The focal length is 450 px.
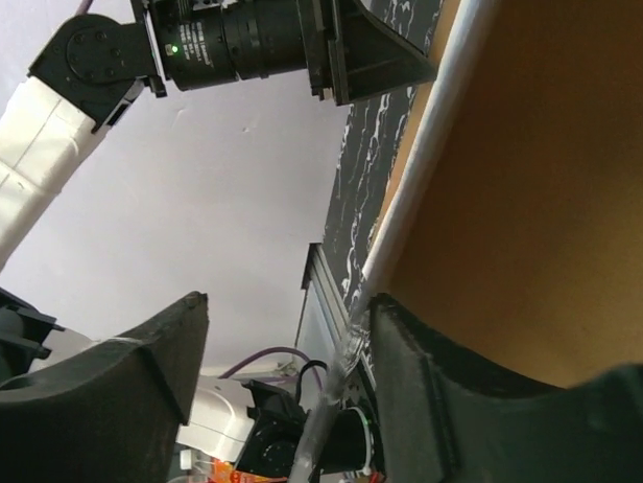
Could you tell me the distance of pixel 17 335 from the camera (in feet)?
1.165

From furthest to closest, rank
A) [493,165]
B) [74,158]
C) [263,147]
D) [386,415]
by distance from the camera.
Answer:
[263,147]
[74,158]
[493,165]
[386,415]

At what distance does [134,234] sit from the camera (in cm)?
62.0

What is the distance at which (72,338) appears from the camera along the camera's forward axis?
39.5 centimetres

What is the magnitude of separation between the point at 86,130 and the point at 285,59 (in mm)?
153

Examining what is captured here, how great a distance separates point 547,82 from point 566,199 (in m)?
0.068

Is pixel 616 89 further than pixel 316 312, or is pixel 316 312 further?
pixel 316 312

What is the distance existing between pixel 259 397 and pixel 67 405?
0.408 meters

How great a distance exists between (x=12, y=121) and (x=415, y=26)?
33.6cm

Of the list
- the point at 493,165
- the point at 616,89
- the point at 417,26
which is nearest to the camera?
the point at 616,89

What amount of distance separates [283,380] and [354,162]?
42.0 cm

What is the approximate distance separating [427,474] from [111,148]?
0.564m

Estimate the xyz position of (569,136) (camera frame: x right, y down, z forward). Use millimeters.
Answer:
(130, -55, 239)

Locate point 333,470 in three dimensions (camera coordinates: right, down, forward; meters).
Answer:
(0.012, 0.232, 0.453)

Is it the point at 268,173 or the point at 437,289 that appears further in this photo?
the point at 268,173

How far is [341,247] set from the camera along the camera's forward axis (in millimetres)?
593

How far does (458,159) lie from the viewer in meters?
0.334

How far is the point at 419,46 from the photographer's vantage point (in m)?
0.405

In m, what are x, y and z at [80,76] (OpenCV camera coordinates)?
(-0.167, -0.114, 0.308)

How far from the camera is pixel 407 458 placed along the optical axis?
0.092m

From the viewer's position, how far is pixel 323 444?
1.446 ft

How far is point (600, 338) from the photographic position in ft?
0.719

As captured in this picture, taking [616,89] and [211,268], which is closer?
[616,89]
